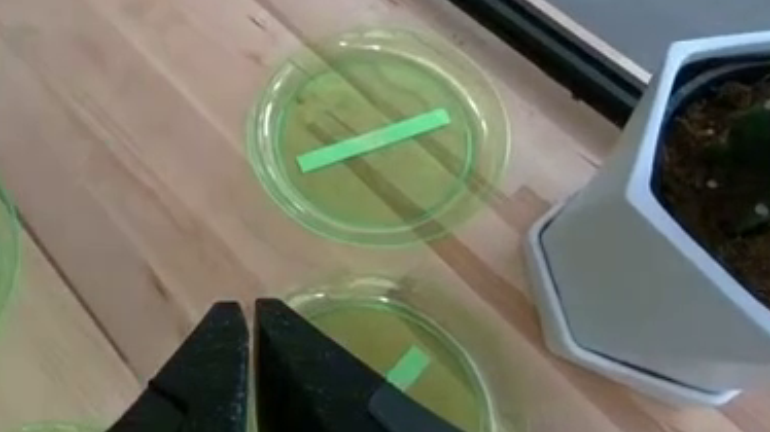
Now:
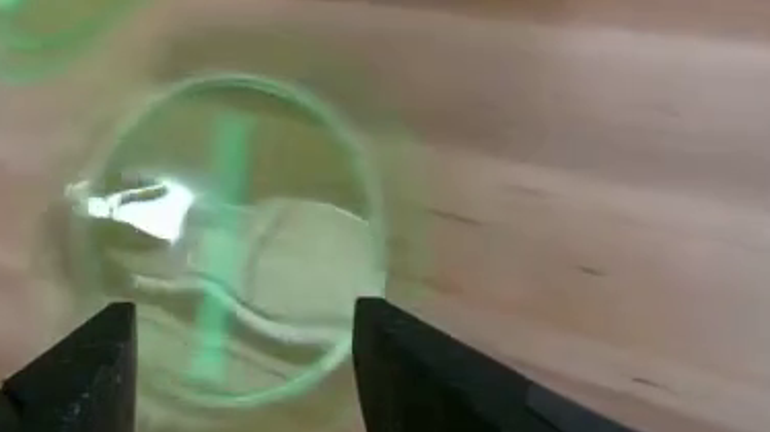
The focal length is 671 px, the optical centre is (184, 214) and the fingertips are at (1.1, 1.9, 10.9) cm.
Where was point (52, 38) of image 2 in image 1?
[320, 212]
